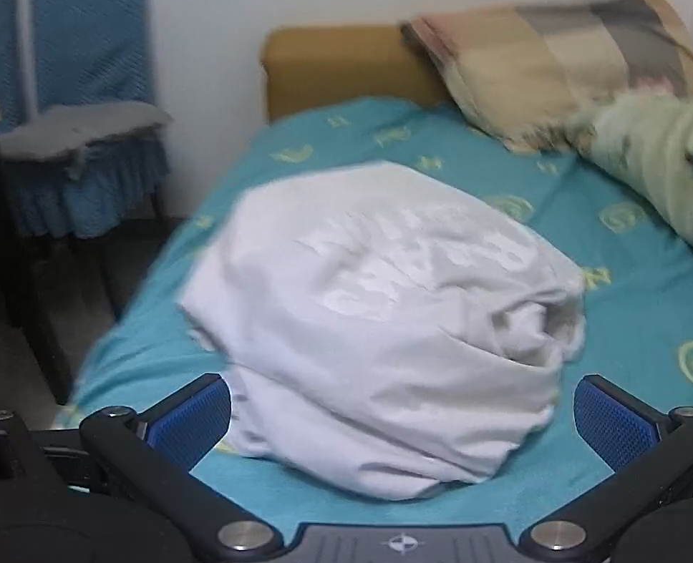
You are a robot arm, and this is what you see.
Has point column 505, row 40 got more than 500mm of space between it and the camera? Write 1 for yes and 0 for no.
1
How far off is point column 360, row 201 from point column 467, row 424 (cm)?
Somewhere around 27.6cm.
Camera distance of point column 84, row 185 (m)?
It's roughly 0.982m from the lens.
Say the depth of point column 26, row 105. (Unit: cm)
Point column 26, row 105 sits about 130.0cm away.
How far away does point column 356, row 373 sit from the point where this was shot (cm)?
34.4cm from the camera.
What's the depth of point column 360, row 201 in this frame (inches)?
Approximately 21.2in.
